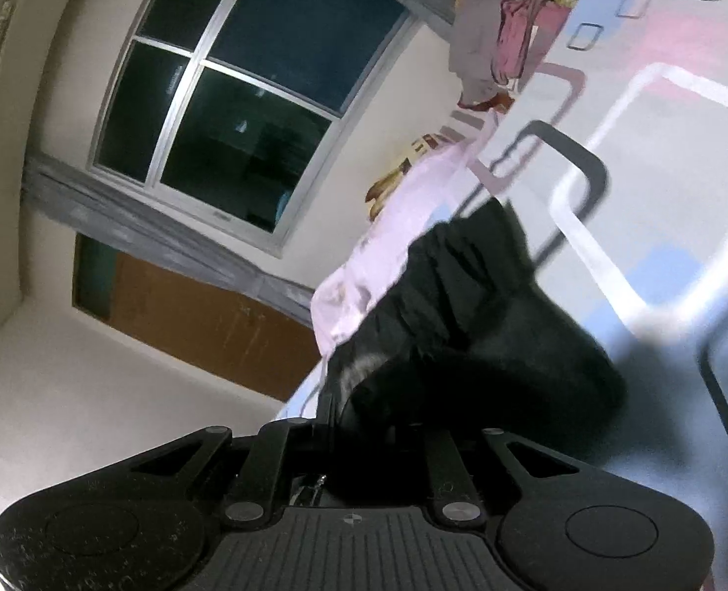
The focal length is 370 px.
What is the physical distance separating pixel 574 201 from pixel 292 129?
1.826 m

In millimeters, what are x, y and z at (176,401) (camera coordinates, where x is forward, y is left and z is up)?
(2453, 1431, -793)

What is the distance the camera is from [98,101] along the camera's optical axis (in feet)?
5.324

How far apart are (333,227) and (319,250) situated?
173 mm

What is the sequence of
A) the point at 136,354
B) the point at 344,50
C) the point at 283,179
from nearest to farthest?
the point at 344,50, the point at 283,179, the point at 136,354

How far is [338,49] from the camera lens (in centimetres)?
164.7

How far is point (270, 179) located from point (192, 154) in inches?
20.82

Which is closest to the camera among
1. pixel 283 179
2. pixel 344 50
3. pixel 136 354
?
pixel 344 50

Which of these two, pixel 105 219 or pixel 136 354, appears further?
pixel 136 354

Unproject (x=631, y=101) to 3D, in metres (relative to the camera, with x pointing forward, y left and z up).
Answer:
(0.334, -0.347, 0.259)

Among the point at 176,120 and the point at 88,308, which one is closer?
the point at 176,120

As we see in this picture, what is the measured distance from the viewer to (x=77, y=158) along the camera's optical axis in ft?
5.924

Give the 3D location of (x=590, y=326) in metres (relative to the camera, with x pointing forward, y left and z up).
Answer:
(0.318, -0.227, -0.027)

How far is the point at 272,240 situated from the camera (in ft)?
7.294

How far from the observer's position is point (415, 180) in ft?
3.358

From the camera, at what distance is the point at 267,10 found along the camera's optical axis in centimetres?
149.5

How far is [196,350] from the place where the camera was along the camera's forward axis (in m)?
2.576

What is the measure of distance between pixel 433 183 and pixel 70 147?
2422mm

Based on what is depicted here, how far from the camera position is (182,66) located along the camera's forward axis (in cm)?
162.9

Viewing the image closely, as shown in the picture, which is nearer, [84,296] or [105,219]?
[105,219]

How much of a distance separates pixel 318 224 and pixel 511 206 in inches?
67.70

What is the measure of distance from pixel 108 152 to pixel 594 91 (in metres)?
2.564

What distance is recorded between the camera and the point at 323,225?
2.141 m
